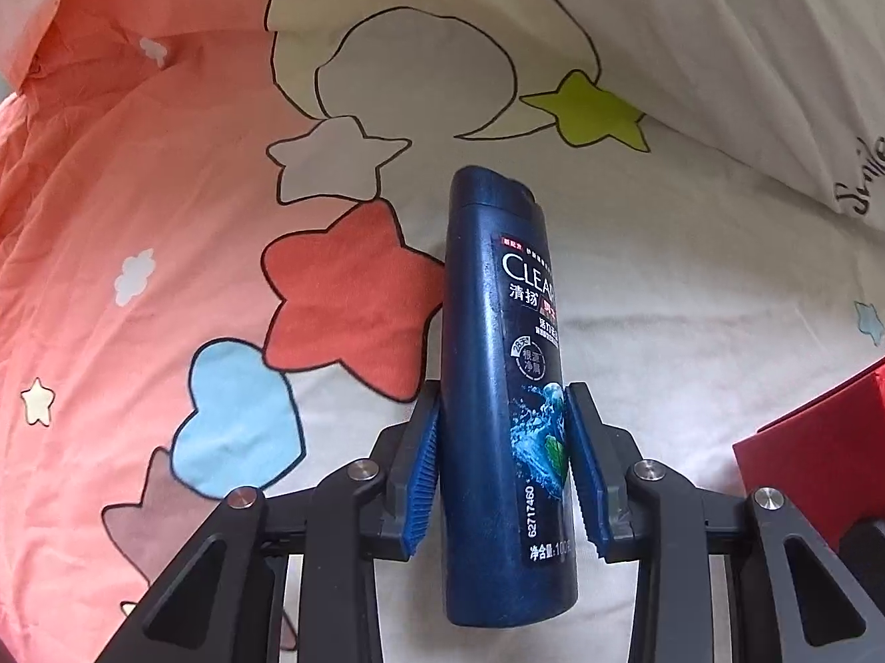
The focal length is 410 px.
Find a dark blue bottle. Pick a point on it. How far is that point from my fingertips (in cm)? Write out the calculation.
Where the fingertips would meet: at (503, 397), depth ≈ 13.1 cm
Dark blue bottle: at (503, 448), depth ≈ 9.3 cm
Forward = object depth − fingertip depth = 9.3 − 13.1 = -3.8 cm
Right of the fingertips ≈ 0.0 cm
Down from the fingertips ≈ 0.3 cm
Distance = √(forward² + right² + down²) = √((-3.8)² + 0.0² + 0.3²) = 3.8 cm
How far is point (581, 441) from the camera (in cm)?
9.3
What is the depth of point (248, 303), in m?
0.138
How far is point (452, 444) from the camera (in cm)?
9.6
